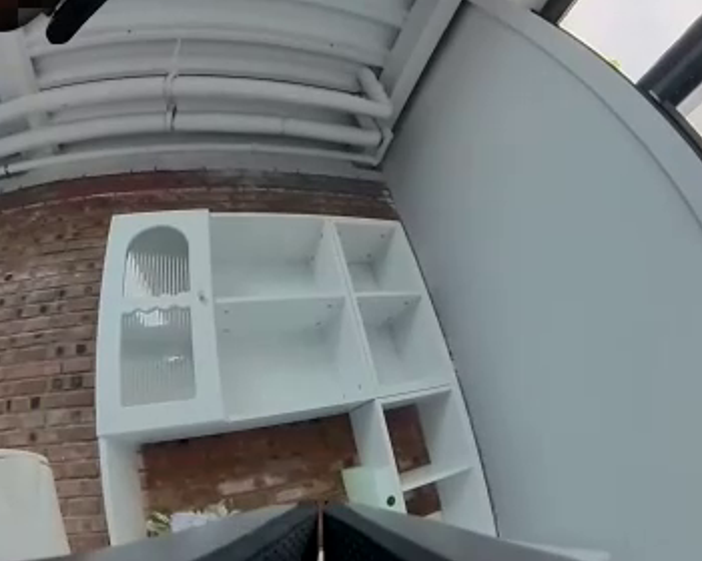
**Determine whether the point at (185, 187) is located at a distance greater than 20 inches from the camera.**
yep

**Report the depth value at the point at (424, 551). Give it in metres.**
0.056 metres

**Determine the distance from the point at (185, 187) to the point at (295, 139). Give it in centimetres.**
60.8 centimetres

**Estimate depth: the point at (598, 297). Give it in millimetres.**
821 millimetres

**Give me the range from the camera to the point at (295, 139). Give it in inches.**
61.9 inches

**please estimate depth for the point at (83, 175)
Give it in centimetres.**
123.8 centimetres

